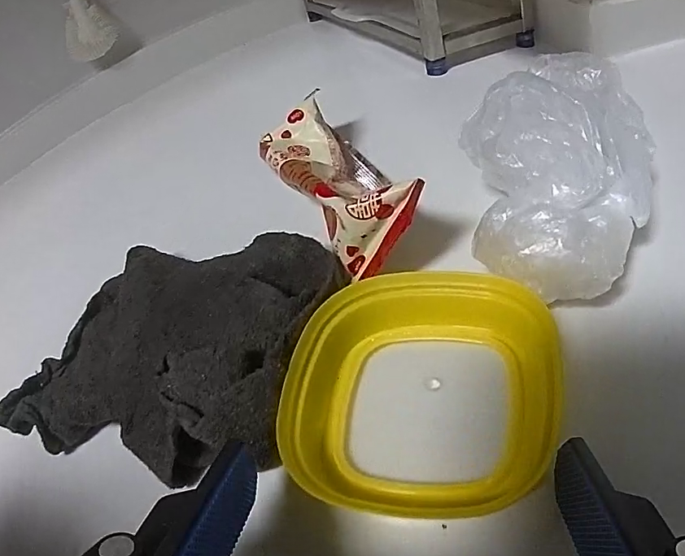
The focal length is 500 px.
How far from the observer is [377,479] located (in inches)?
4.95

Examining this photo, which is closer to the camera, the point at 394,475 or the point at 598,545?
the point at 598,545

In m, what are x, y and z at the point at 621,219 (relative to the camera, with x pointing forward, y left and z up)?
(0.135, -0.084, 0.020)

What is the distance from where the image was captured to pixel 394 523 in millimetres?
116

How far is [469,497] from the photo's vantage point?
115 millimetres

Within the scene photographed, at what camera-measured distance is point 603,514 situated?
0.073 metres

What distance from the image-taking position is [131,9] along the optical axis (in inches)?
14.59

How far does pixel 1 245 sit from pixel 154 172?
5.54 inches

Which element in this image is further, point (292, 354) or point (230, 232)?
point (230, 232)

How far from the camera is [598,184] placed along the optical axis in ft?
0.439

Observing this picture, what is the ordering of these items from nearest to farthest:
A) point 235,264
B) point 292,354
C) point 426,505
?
point 426,505 → point 292,354 → point 235,264

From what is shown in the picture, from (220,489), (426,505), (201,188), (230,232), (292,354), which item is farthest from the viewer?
(201,188)

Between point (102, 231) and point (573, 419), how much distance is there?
252 mm

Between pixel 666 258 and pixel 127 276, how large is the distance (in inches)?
8.05

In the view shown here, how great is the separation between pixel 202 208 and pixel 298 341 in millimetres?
126

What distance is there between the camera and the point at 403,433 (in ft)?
0.438

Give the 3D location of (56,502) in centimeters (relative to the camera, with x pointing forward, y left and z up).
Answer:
(14.6, 10.7, -7.7)

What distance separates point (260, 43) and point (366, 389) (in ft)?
1.242

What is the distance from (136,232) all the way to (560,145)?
0.672 feet

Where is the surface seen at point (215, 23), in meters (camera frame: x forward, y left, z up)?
(0.410, 0.122, 0.236)

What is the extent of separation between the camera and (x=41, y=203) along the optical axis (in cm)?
32.5

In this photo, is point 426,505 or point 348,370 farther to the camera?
point 348,370

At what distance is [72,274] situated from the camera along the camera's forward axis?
0.240 m
